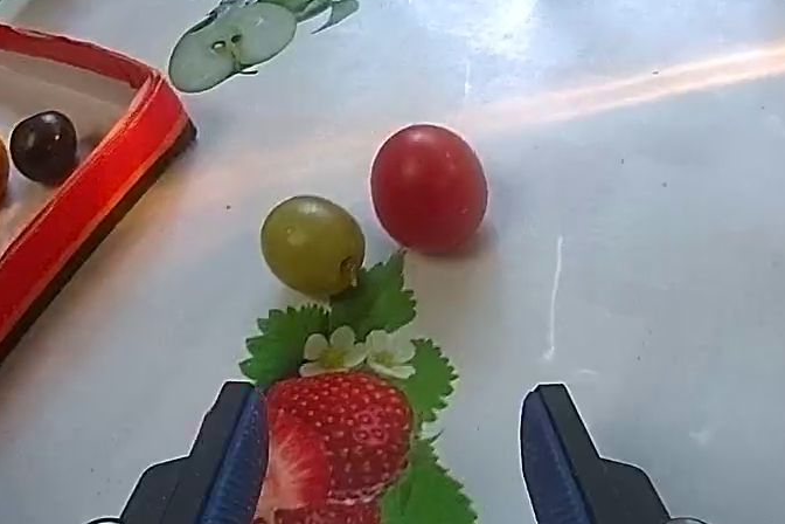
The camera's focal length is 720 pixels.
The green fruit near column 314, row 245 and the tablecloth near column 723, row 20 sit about 6.2 inches from each other.
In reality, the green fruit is 1.1 inches wide.
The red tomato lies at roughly 6.9 inches from the camera.
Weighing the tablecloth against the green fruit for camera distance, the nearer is the green fruit.
